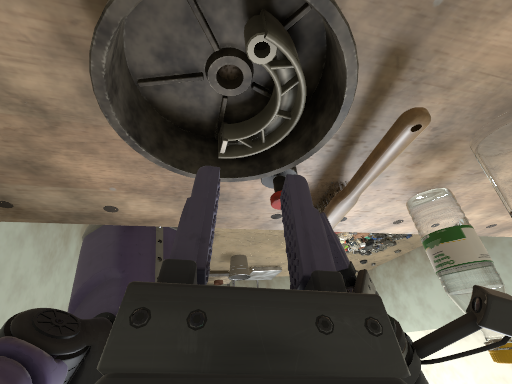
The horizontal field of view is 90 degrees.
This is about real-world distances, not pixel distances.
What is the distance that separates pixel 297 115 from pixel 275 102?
1.9 centimetres

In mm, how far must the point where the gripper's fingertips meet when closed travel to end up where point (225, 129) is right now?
103

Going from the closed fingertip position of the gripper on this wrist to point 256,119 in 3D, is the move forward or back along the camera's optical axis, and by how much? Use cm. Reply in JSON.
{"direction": "forward", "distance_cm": 8.3}

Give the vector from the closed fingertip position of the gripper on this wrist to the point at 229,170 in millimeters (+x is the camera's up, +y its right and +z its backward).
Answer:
(15, -22, -101)

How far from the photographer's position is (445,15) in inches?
6.88

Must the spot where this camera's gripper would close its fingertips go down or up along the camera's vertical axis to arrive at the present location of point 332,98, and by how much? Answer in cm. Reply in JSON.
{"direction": "up", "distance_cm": 6.2}

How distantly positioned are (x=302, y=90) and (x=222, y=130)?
0.08 meters

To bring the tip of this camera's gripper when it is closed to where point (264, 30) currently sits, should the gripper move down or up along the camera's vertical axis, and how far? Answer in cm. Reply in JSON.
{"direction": "up", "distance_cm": 8.6}

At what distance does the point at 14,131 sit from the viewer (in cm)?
22.6

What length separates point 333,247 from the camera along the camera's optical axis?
0.771 ft

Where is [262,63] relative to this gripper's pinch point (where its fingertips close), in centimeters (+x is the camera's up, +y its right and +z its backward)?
(7.4, 0.6, -2.7)

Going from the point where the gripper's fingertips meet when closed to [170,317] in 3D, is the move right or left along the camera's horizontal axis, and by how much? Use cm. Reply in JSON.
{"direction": "left", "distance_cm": 1.8}

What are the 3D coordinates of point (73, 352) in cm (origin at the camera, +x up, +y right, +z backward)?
(-18.5, -21.0, -29.6)

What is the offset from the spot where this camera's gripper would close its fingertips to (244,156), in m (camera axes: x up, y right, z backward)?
(0.026, -0.008, -0.094)

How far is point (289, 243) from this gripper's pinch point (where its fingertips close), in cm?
3.9

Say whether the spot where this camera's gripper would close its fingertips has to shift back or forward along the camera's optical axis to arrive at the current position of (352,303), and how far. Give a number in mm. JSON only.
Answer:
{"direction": "back", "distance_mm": 61}

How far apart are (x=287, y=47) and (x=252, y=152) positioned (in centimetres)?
9.1

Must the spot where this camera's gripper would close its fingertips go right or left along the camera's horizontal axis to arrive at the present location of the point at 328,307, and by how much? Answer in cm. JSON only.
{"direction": "right", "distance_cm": 2.1}

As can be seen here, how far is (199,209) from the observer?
0.10 meters

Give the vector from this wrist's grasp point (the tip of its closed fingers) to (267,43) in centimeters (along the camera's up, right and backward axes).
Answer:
(8.5, 0.9, -2.6)
